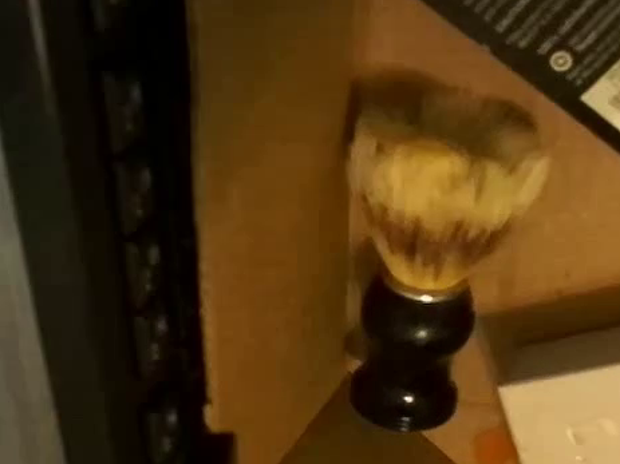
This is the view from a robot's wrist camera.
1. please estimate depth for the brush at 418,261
29.1 cm
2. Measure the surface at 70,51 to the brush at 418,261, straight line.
13.3 cm
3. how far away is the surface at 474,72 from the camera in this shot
29.9 cm
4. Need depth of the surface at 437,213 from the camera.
27.4 cm
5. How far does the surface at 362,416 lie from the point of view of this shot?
32.5 cm
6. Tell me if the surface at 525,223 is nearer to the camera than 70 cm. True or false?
true
